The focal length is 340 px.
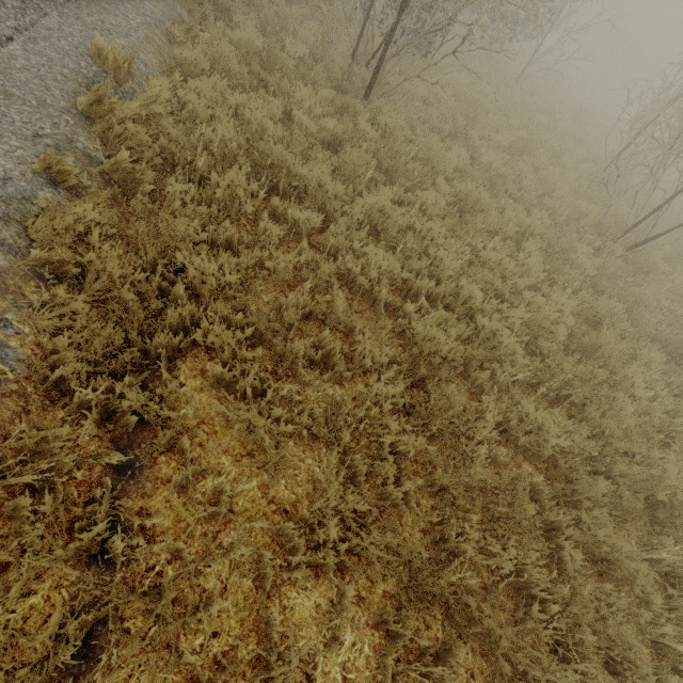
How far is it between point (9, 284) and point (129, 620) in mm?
2483

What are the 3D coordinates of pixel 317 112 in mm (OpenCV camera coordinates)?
(-439, -4187, 6246)

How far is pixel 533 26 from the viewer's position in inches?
614

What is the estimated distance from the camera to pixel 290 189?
4961 mm

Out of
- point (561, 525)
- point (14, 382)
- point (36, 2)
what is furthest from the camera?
point (36, 2)

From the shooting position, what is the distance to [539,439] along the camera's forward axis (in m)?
3.77

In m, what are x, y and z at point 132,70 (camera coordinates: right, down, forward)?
(-2.82, -3.66, 4.62)

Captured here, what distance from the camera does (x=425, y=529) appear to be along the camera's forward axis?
3160 mm

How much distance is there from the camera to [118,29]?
4.89m

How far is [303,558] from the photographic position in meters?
2.37

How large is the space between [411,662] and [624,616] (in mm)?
2335

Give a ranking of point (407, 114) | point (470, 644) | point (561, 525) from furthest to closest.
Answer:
point (407, 114) → point (561, 525) → point (470, 644)

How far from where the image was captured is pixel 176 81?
507 centimetres

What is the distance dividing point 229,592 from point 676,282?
12.1 meters

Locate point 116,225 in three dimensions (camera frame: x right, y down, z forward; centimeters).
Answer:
(-220, -114, 335)

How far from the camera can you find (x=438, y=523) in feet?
10.4

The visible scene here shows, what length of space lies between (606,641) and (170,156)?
21.2 ft

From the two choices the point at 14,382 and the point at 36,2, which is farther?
the point at 36,2

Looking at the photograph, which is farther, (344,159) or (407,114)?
(407,114)

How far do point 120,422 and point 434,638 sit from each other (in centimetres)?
299

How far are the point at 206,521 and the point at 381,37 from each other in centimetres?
1359

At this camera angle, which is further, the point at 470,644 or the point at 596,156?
the point at 596,156

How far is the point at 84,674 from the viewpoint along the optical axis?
1938mm
